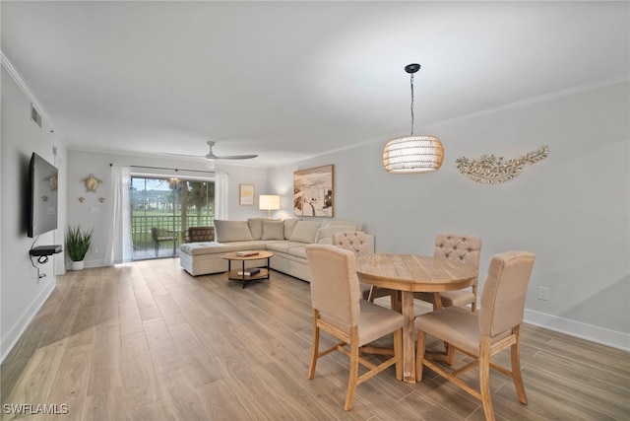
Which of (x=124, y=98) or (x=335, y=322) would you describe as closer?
(x=335, y=322)

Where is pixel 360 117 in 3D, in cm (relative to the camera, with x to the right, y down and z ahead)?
(58, -118, 345)

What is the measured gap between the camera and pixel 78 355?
2.21 m

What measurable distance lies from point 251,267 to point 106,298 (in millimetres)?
2223

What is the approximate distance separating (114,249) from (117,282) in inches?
65.8

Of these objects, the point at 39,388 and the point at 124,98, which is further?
the point at 124,98

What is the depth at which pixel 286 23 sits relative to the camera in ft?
5.50

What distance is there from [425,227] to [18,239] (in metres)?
4.46

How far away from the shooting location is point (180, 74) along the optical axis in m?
2.34

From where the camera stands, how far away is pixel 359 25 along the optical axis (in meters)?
1.70

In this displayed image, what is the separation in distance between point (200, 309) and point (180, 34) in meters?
2.79

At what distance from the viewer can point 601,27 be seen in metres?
1.73

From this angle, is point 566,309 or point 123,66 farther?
point 566,309

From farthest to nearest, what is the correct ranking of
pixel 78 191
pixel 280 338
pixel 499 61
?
pixel 78 191 > pixel 280 338 > pixel 499 61

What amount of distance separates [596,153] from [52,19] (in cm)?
439

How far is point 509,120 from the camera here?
303 centimetres

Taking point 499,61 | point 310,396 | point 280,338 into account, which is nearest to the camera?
point 310,396

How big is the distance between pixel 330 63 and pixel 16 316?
3.53 metres

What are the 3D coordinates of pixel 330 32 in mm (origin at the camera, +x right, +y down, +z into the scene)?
(99, -1161, 1761)

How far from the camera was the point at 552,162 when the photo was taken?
2764mm

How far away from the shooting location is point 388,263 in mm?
2273

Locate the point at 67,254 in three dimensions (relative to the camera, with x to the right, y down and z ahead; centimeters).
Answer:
(-467, 84, 509)

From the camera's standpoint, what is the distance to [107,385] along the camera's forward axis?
1843mm
